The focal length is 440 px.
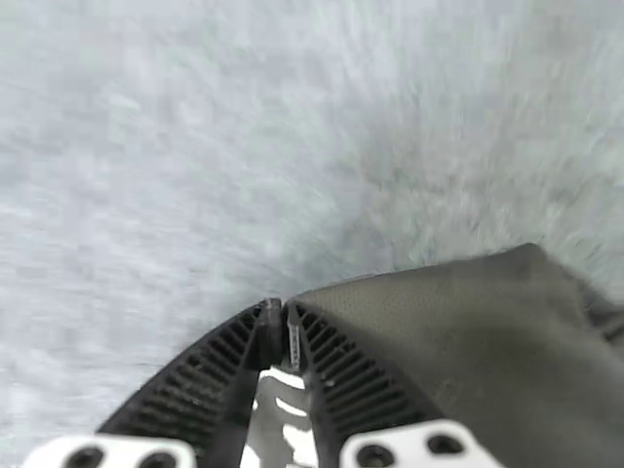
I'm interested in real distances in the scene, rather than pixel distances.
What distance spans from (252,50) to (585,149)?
0.14m

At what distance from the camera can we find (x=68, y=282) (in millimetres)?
190

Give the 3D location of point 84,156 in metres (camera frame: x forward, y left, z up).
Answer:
(0.177, 0.086, 0.029)

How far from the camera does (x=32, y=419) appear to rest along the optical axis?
20.6 cm

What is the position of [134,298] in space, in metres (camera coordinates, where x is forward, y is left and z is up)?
(0.193, 0.073, -0.030)

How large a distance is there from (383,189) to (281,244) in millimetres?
49

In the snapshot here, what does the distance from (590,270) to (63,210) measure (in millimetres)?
226

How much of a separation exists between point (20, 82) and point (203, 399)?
0.15 m

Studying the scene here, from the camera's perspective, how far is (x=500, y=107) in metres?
0.18

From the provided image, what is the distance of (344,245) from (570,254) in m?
0.10

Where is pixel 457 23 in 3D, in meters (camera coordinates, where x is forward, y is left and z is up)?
(0.168, -0.059, 0.077)

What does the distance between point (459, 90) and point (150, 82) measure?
119mm

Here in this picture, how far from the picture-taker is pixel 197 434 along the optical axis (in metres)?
0.08

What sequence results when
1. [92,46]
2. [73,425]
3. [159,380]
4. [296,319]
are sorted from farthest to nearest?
[73,425] → [92,46] → [296,319] → [159,380]

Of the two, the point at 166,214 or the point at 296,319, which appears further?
the point at 166,214

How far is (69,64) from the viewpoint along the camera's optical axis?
168 millimetres

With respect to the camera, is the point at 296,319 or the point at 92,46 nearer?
the point at 296,319

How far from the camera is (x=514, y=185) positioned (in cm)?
18.5

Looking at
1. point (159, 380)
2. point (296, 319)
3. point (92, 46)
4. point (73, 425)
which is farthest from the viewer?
point (73, 425)

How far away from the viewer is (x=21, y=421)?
0.675 ft

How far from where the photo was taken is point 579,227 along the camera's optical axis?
19.1 cm

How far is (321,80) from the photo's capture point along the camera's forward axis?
171 mm
